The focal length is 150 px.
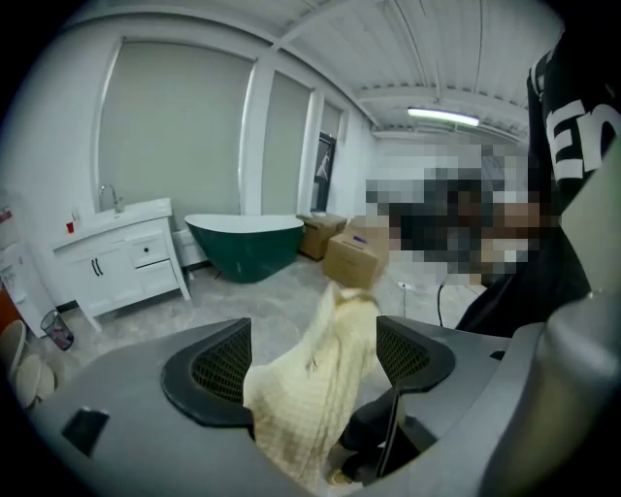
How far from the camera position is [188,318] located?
0.900 metres

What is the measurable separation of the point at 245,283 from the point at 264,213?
1073mm

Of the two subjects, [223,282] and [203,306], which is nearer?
[203,306]

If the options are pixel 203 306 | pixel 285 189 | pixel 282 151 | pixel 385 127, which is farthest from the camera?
pixel 385 127

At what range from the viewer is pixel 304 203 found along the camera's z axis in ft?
8.158

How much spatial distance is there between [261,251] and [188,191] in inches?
42.24

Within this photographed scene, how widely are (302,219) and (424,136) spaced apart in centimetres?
352.3

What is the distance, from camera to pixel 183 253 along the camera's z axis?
1282 mm

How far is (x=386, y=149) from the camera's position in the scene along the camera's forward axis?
3239 mm

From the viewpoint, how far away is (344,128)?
2.492 meters

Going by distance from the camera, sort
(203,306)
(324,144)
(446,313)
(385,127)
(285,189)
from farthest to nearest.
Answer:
1. (385,127)
2. (324,144)
3. (285,189)
4. (446,313)
5. (203,306)

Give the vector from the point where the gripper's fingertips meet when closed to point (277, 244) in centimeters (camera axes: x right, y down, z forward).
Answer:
(-39.7, -8.9, 135.2)

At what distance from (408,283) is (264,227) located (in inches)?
76.09

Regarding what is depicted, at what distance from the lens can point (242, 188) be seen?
5.460 ft

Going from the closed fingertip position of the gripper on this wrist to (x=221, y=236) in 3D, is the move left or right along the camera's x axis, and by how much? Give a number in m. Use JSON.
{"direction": "left", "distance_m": 0.693}

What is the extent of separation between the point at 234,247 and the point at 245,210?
2.768ft

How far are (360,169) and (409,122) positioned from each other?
5.619 feet

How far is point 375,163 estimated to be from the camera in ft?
11.584

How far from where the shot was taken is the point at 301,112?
5.791ft

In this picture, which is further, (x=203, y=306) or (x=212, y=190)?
(x=212, y=190)

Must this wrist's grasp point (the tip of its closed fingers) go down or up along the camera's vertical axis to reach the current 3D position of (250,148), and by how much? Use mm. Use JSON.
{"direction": "up", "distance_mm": 1226}

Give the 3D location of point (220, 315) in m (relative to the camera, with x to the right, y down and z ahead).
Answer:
(-0.776, 0.562, 1.022)

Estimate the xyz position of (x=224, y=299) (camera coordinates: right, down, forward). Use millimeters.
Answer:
(-834, 477, 1187)

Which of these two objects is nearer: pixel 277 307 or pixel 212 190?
pixel 277 307

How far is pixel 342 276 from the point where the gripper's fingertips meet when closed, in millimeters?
1662

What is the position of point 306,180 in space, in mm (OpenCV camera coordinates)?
(-154, -1125, 2313)

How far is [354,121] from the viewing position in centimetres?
252.2
